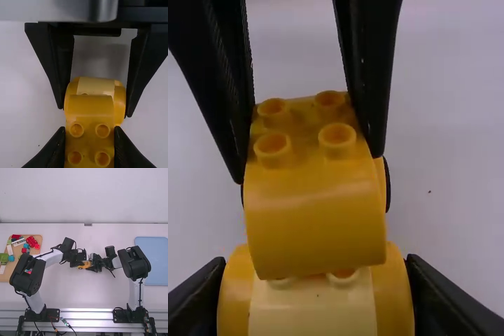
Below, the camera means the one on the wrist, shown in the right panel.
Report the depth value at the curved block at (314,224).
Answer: 0.065 m
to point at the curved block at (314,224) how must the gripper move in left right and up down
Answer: left: 0.001 m, up: 0.033 m
